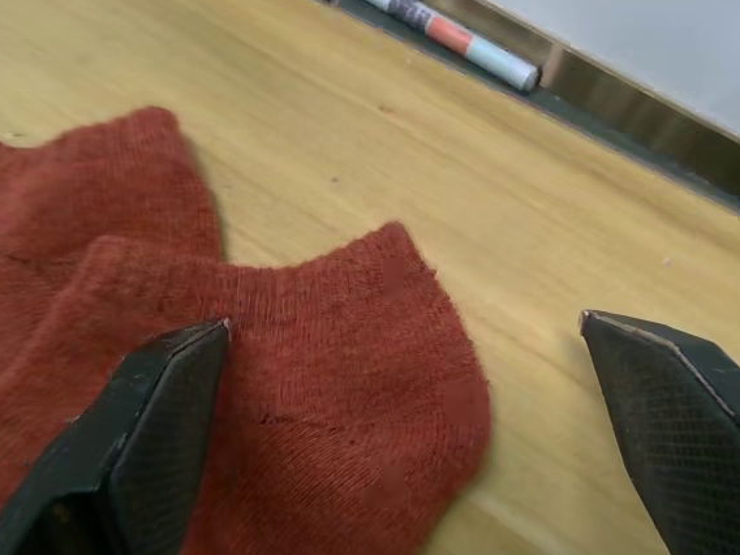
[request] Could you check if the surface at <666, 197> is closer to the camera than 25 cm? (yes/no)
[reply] yes
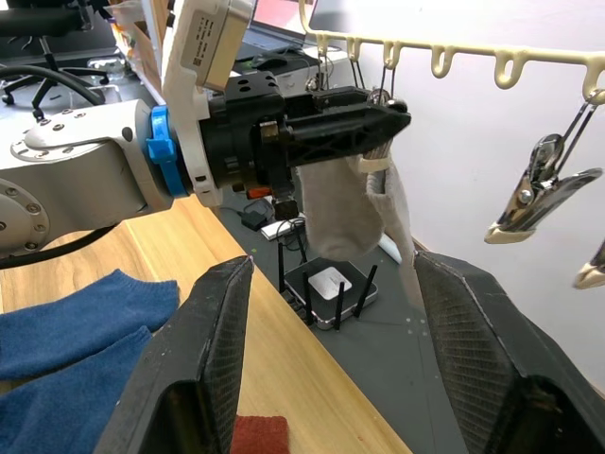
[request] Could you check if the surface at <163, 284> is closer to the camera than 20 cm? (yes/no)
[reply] no
